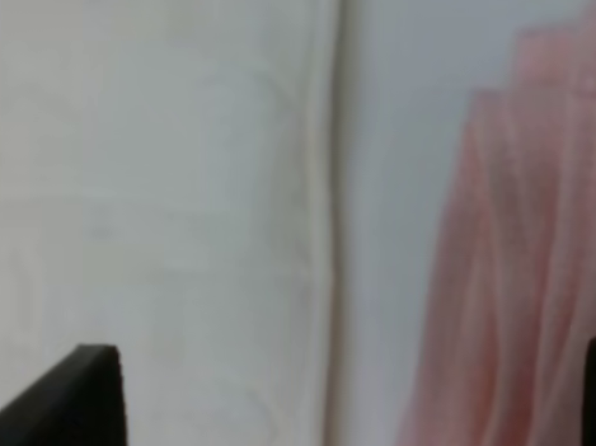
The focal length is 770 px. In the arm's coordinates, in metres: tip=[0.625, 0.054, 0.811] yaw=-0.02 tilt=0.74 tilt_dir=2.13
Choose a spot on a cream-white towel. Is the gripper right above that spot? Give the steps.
Cream-white towel: pixel (137, 159)
Going straight down, the gripper lands at: (468, 366)
Offset right in the picture ≈ -0.106 m
Offset up in the picture ≈ 0.063 m
Picture right, in the arm's axes = (cos(yaw), sin(yaw)) = (cos(-0.02), sin(-0.02)) = (1.000, -0.020)
Picture up, in the arm's axes = (-sin(yaw), cos(yaw)) = (0.020, 1.000)
Move = offset right × picture right + offset up × picture up = -0.106 × (1.000, -0.020) + 0.063 × (0.020, 1.000) = (-0.105, 0.065) m
New position = tip + move = (0.625, 0.054) + (-0.105, 0.065) = (0.520, 0.119) m
Distance to move = √((-0.105)² + 0.065²) = 0.123 m
Lined up (within 0.02 m)? 0.123 ≥ 0.02, so no
